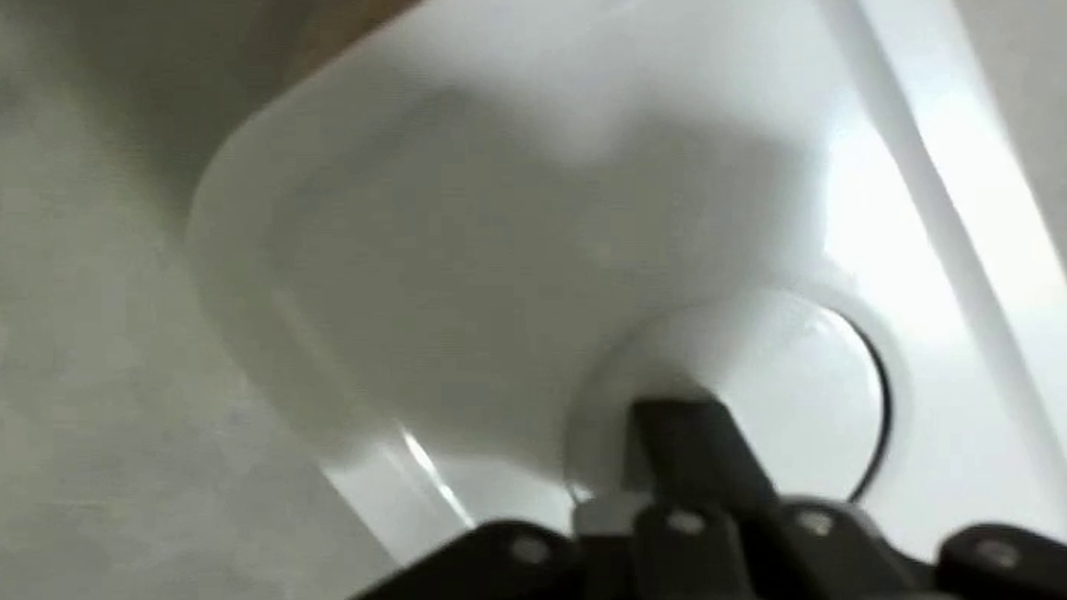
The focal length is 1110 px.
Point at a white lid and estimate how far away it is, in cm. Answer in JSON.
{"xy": [661, 131], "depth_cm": 15.0}
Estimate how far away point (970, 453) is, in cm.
17.5
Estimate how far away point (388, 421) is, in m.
0.168
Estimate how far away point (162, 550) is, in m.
0.372
